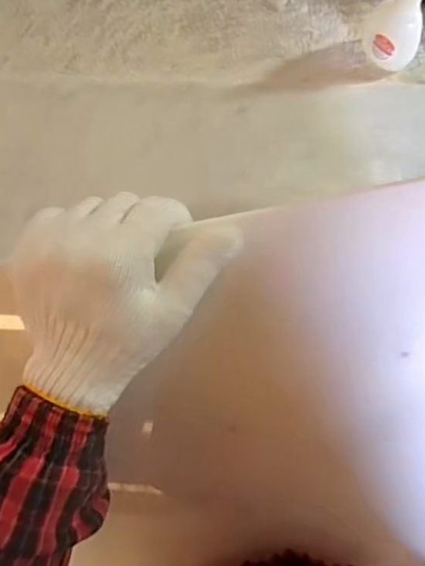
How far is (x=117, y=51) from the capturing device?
42.3cm

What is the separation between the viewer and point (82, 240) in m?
0.288

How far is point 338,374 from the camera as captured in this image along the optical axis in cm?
34.8

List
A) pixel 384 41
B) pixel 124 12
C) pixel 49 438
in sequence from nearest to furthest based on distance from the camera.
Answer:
1. pixel 49 438
2. pixel 384 41
3. pixel 124 12

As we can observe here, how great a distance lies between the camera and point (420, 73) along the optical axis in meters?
0.407

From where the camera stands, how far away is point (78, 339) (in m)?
0.294

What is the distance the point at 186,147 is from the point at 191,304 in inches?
6.27

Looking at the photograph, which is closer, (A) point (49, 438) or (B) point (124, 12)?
(A) point (49, 438)

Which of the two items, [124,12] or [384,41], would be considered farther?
[124,12]

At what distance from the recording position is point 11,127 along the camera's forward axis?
418 mm

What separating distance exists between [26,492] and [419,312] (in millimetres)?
249

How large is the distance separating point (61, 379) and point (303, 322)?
0.154 m

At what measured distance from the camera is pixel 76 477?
0.294m

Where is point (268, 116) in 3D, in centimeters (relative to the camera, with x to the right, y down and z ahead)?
(4.5, -13.3, 40.0)

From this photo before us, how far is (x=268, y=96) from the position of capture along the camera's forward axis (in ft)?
1.318

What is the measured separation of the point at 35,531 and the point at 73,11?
0.388 metres

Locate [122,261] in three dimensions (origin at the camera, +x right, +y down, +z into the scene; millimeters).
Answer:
(-48, -13, 281)

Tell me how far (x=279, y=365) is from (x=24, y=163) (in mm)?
255

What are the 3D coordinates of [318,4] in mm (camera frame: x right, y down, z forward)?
(90, -236, 419)

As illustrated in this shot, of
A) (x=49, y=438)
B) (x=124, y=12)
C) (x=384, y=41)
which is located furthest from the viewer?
(x=124, y=12)

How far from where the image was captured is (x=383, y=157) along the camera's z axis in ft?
1.318

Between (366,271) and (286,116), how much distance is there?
14.7 centimetres
